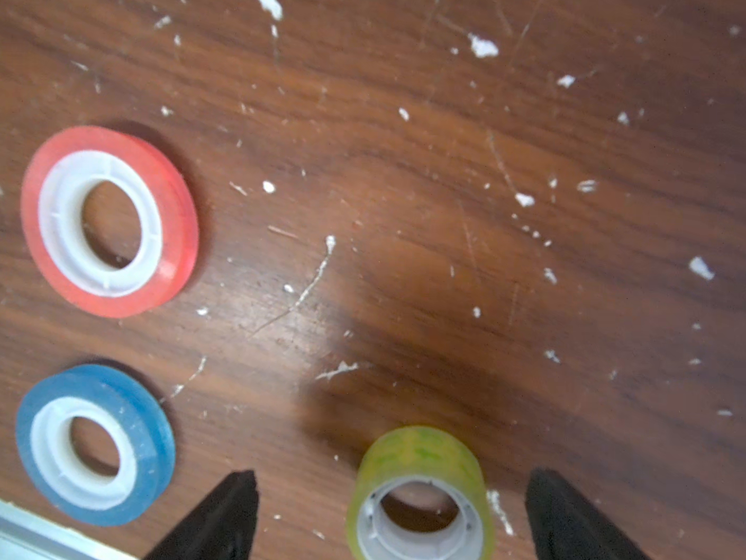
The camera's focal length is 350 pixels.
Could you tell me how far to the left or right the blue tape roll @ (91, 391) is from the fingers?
Something like 10.3 centimeters left.

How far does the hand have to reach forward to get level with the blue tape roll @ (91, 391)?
Roughly 3.1 centimeters ahead of the tips.

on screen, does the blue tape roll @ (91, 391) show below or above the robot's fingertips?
In the picture, the blue tape roll @ (91, 391) is above the robot's fingertips.

